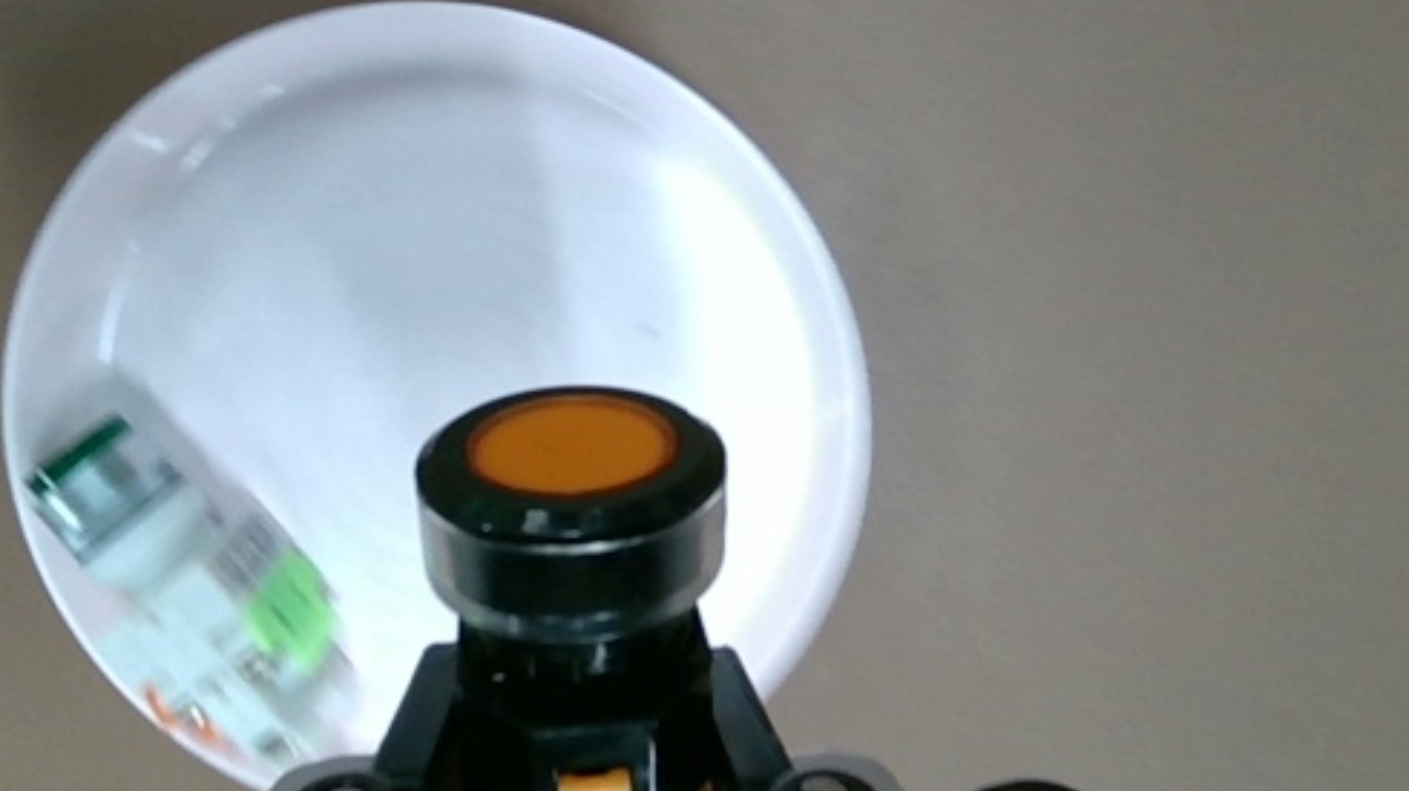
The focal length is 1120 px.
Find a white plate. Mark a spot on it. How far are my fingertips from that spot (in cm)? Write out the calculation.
Where the fingertips would meet: at (585, 703), depth ≈ 16.4 cm
White plate: at (381, 220), depth ≈ 24.6 cm
Forward = object depth - fingertip depth = 24.6 - 16.4 = 8.2 cm
Right of the fingertips ≈ -5.1 cm
Down from the fingertips ≈ -7.7 cm
Straight-line distance = √(forward² + right² + down²) = √(8.2² + (-5.1)² + (-7.7)²) = 12.4 cm
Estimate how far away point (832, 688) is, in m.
0.274
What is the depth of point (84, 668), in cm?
26.4
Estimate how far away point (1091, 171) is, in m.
0.254
